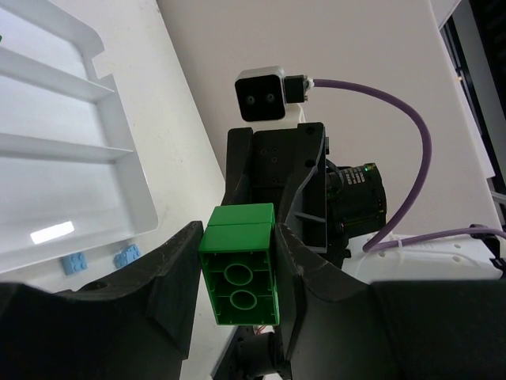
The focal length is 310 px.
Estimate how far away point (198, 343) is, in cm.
43.0
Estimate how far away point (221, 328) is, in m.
0.502
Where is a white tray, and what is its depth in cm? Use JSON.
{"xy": [74, 191], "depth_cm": 31.4}
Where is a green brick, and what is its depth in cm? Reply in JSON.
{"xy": [258, 213], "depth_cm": 15.2}
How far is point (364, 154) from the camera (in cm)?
70.0
